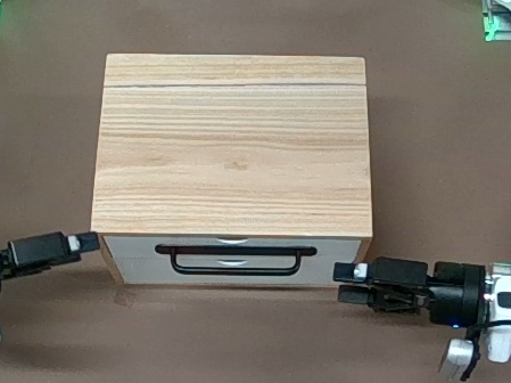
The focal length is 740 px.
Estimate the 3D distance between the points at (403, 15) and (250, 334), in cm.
62.7
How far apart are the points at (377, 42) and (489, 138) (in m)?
0.25
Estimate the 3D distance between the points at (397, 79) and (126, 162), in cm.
53.5
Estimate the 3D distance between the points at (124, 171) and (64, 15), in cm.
49.0
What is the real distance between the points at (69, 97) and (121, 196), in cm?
38.2
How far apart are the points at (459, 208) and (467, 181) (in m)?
0.05
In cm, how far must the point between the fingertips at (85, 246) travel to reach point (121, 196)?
7.8
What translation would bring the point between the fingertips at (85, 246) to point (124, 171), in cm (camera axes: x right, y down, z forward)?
4.2, -9.7, 3.4
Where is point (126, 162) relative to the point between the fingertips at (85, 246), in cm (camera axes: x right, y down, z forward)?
4.4, -10.9, 3.8
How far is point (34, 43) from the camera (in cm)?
125.6
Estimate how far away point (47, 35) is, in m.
1.26
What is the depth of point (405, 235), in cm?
114.3
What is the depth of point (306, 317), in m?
1.10
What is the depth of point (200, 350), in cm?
108.6
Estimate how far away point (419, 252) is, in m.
1.13
